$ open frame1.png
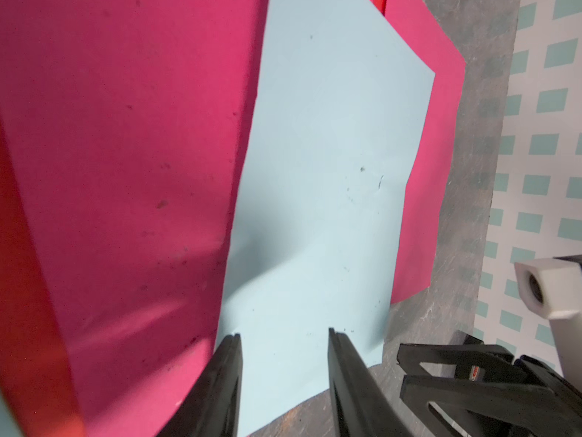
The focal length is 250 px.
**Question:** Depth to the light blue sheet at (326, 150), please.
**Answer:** 12.6 centimeters

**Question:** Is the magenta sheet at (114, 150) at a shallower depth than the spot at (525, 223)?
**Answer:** yep

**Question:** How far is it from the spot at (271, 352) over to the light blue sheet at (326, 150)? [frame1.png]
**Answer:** 10.0 centimeters

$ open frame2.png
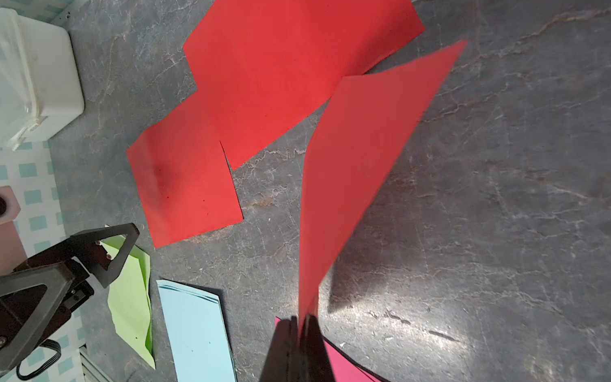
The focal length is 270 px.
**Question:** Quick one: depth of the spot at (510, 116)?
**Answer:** 16.8 centimeters

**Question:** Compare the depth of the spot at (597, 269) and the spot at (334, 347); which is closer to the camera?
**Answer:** the spot at (597, 269)

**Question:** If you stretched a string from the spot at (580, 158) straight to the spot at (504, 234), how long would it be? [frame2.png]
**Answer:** 5.4 centimeters

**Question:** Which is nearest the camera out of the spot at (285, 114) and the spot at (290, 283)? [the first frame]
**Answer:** the spot at (285, 114)

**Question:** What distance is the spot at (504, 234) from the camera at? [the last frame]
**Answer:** 18.0 centimeters

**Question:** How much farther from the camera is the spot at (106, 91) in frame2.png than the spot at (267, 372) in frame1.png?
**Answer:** 28.9 centimeters

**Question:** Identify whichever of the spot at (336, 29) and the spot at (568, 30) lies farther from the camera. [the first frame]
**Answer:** the spot at (568, 30)

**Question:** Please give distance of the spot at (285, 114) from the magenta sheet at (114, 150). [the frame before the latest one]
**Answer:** 6.5 centimeters

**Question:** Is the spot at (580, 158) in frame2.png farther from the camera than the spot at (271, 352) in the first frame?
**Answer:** yep

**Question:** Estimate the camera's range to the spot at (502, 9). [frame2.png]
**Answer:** 16.2 centimeters

